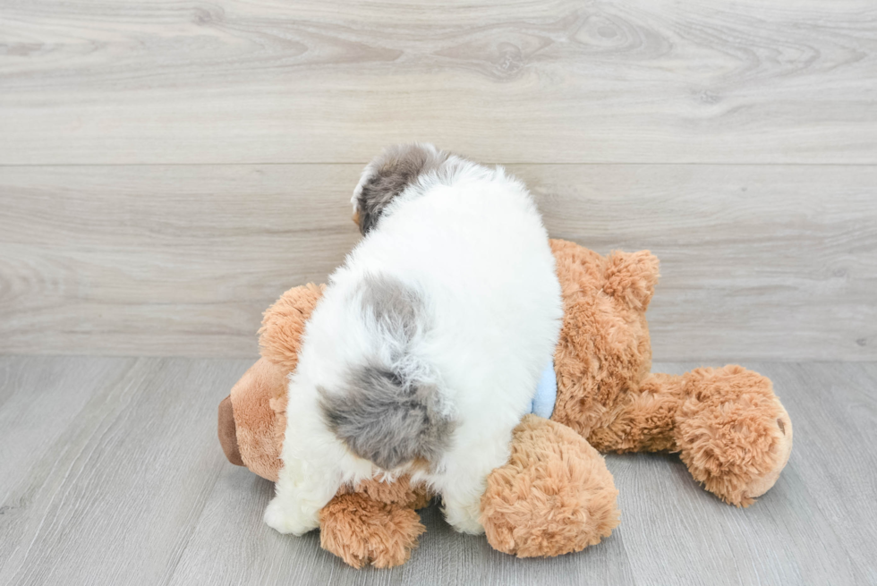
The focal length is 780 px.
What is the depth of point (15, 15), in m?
0.78
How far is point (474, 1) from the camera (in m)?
0.74
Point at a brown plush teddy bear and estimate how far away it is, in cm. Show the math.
Location: (546, 450)
Endpoints: (228, 454), (779, 405)
Span in the image = √((779 - 228)² + (454 - 405)²) = 553 px
Actual span ≈ 46.8 cm
Distance = focal length × actual span / span in the image = 780 × 46.8 / 553 = 66.0 cm
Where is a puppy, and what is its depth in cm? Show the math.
Location: (421, 337)
Endpoints: (313, 528), (490, 168)
Span in the image = √((490 - 313)² + (528 - 168)²) = 401 px
Actual span ≈ 29.8 cm
Distance = focal length × actual span / span in the image = 780 × 29.8 / 401 = 58.0 cm
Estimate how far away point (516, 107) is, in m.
0.77
